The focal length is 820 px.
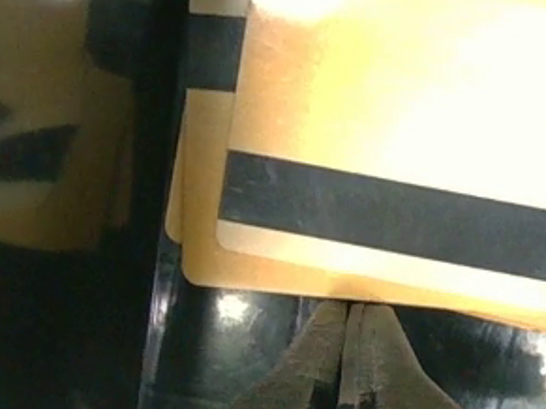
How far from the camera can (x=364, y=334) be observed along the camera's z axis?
12.4 centimetres

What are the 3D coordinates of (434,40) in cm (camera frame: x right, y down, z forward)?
(2.6, -2.7, 13.0)

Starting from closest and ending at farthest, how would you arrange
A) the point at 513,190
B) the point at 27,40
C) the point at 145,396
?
1. the point at 27,40
2. the point at 513,190
3. the point at 145,396

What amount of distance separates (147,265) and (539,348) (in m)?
0.074

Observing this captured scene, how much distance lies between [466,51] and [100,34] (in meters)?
0.056

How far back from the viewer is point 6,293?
0.334ft

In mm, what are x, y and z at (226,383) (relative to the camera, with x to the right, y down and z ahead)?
(-9, 35, 162)

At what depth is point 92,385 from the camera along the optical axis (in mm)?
136

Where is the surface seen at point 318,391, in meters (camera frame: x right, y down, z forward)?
(0.006, 0.023, 0.100)

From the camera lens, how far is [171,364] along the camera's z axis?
0.533ft

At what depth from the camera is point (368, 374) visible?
0.346 ft

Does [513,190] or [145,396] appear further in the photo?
[145,396]

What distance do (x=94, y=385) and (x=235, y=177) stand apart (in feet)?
0.135

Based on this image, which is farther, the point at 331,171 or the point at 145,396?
the point at 145,396

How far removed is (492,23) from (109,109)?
0.060 m

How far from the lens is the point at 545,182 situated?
0.131 m

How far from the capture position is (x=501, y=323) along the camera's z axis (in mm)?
140

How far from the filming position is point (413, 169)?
5.30 inches

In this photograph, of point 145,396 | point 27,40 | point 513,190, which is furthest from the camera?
point 145,396

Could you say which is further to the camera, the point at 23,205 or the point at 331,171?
the point at 331,171

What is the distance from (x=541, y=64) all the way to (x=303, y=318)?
0.064m

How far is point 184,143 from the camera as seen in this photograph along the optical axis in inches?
5.63
